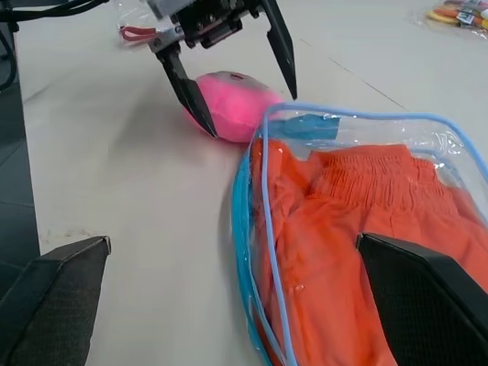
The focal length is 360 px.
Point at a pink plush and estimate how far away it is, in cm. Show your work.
Position in the image: (237, 99)
Opposite edges: (199, 78), (259, 124)
Apparent size = sqrt((259 - 199)**2 + (124 - 78)**2) = 76 px
Actual size ~ 6.5 cm
Distance = focal length * actual size / apparent size = 360 * 6.5 / 76 = 30.8 cm
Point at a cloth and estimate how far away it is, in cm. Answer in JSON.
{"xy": [330, 196], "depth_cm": 25.5}
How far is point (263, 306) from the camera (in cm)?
19.9
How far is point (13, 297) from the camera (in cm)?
6.3
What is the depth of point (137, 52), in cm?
46.9
